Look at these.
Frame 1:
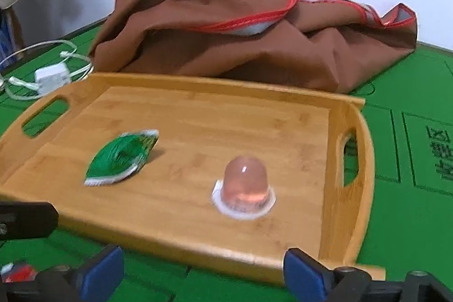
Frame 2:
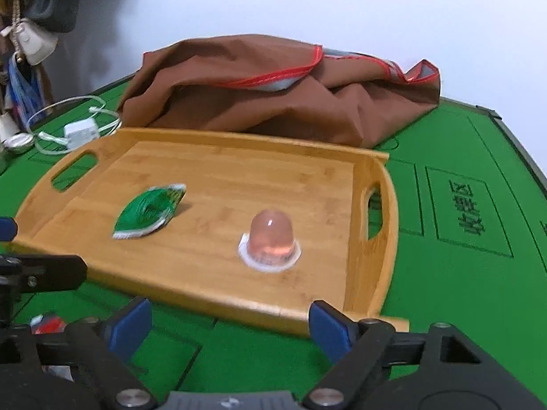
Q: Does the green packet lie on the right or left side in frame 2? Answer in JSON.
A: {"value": "left"}
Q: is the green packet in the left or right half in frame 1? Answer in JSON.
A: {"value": "left"}
